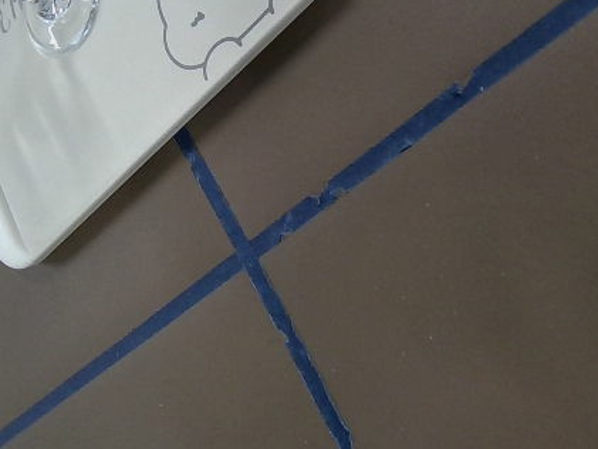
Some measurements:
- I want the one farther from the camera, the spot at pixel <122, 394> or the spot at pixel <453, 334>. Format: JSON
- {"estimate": "spot at pixel <122, 394>"}
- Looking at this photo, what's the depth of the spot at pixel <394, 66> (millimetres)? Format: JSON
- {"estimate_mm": 285}
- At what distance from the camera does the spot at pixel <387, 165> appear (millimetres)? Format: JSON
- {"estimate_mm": 289}
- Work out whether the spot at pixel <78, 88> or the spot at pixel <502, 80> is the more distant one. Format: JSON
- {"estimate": "spot at pixel <78, 88>"}
